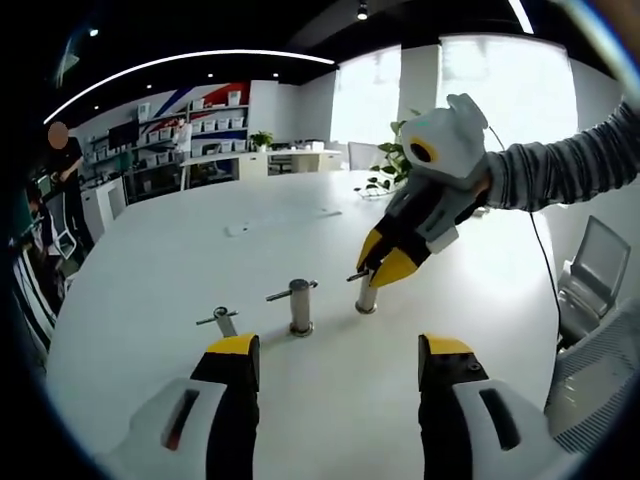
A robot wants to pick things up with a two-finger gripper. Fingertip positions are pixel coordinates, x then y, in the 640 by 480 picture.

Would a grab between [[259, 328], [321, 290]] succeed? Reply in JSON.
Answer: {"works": true}

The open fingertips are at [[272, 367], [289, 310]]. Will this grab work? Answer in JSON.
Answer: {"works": false, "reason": "finger_hits_object"}

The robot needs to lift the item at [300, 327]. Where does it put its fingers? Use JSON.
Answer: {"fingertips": [[268, 336], [317, 287]]}

